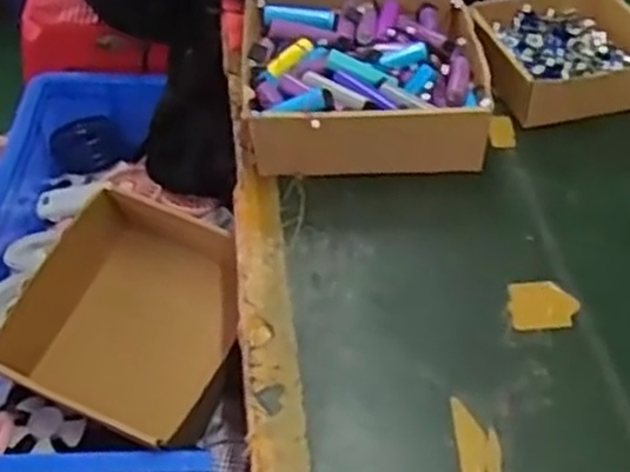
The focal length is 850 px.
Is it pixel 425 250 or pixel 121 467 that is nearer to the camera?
pixel 425 250

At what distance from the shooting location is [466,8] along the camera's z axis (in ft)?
2.67

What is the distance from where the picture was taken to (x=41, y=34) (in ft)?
4.22

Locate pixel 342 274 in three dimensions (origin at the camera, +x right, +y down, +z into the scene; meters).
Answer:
(0.021, 0.029, 0.656)

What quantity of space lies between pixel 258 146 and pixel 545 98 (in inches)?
10.52

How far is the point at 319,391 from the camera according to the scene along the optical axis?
0.59m

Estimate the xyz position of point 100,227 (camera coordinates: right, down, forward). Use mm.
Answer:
(-212, -9, 868)

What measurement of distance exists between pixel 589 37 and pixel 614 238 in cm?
25.4

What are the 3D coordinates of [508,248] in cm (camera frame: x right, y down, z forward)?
(15.4, 1.0, 66.9)

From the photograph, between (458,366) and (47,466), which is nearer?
(458,366)

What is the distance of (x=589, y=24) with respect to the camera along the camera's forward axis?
85.2cm

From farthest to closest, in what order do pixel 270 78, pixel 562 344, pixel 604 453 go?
pixel 270 78, pixel 562 344, pixel 604 453

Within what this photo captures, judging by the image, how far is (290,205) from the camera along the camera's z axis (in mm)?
707

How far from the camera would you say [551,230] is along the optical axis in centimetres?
68.2

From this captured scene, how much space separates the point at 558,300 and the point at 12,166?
65.5cm

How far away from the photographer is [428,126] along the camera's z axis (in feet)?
2.27

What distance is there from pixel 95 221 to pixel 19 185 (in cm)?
19.6

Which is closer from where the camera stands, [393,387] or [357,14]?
[393,387]

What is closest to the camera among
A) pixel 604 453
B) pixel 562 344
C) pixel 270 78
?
pixel 604 453

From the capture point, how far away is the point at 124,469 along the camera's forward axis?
2.431 ft

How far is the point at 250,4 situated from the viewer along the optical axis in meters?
0.80

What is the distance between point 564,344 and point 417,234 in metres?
0.14

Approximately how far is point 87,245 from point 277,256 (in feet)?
0.87
